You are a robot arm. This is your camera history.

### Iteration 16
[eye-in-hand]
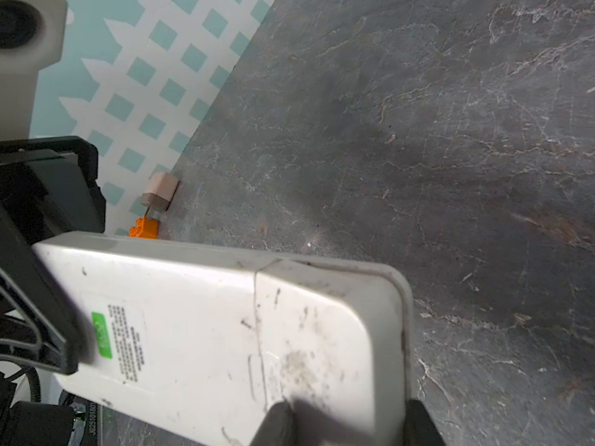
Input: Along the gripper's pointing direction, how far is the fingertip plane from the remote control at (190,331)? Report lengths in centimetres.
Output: 2.2 cm
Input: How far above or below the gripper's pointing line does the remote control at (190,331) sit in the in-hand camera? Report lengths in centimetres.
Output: Up 0.8 cm

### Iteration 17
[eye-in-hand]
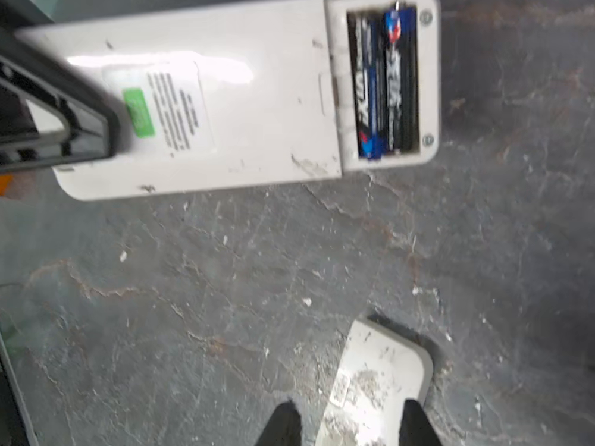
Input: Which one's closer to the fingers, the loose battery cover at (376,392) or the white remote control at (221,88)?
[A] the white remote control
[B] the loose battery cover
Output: B
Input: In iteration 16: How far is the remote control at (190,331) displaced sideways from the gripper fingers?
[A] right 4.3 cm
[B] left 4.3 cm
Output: B
